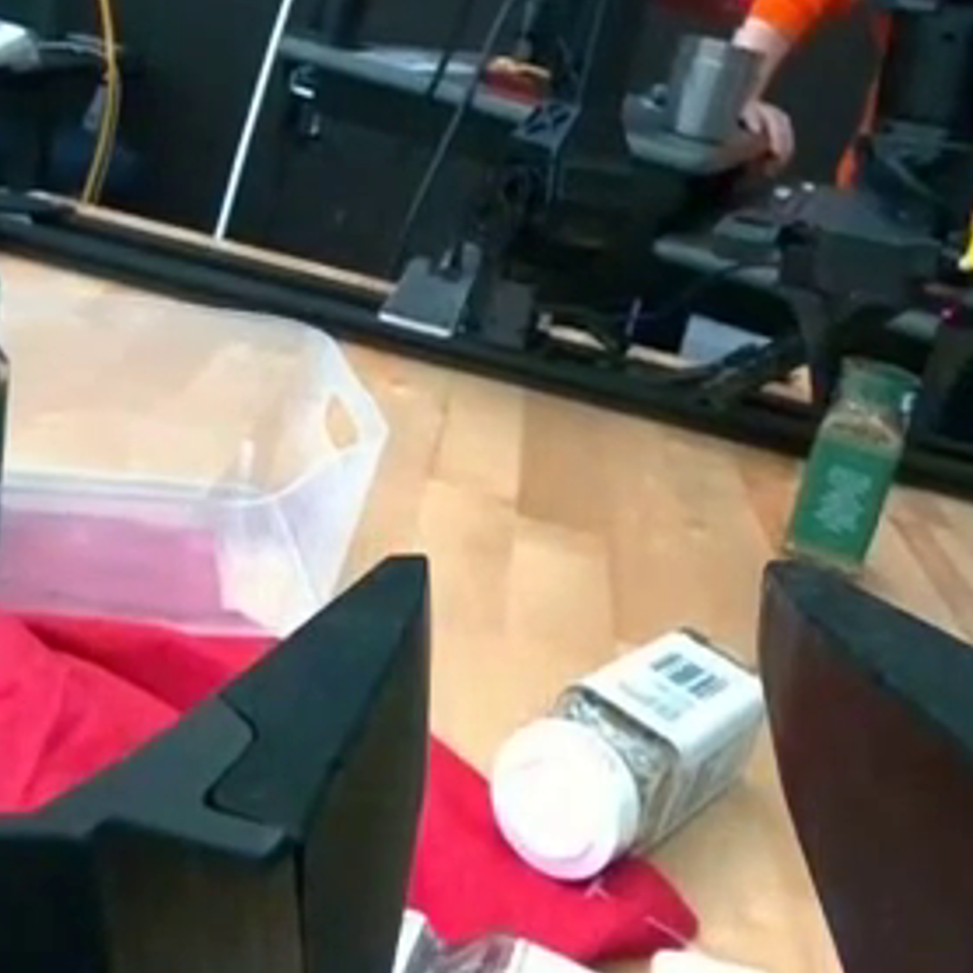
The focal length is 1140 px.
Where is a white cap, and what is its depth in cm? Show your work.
Pixel: (565, 789)
Edges: (506, 742), (620, 856)
Apparent size = √((620 − 506)² + (856 − 742)²) = 161 px
Physical size ≈ 4.6 cm
Depth = focal length × physical size ÷ apparent size = 1140 × 4.6 ÷ 161 = 32.6 cm
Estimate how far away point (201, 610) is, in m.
0.414
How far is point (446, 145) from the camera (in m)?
1.039
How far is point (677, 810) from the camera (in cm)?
35.2
